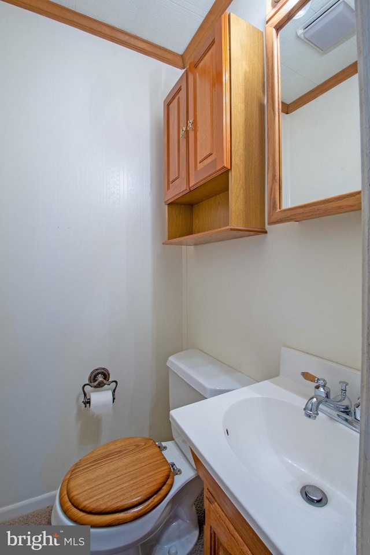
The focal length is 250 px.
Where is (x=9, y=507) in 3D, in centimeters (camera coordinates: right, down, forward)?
(-84, 110, 121)

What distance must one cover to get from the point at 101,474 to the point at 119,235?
3.62ft

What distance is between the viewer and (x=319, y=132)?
79cm

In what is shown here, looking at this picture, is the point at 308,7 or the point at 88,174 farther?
the point at 88,174

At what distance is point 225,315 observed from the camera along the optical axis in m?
1.27

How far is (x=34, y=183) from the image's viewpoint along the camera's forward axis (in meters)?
1.27

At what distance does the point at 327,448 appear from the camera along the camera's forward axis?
664 mm

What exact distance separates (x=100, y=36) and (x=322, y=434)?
81.3 inches

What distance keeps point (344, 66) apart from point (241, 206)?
0.48 m

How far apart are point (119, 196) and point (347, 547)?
151cm

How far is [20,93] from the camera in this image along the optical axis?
1238mm

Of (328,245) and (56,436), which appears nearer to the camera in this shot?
(328,245)

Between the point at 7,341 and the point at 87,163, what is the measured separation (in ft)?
3.26

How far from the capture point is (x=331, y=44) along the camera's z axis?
30.2 inches

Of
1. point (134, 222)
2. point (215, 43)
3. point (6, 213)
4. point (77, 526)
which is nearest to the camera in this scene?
point (77, 526)

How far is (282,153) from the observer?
0.89 m

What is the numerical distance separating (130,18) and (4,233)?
1.31 metres

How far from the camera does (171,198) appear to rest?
1.36 meters

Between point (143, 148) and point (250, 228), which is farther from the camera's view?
point (143, 148)

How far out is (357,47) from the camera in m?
0.23

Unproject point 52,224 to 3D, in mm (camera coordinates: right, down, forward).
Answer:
(-685, -276, 1302)

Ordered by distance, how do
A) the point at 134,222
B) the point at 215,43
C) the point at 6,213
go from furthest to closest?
1. the point at 134,222
2. the point at 6,213
3. the point at 215,43

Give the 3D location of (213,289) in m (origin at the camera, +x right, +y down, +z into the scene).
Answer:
(0.15, 0.06, 1.36)
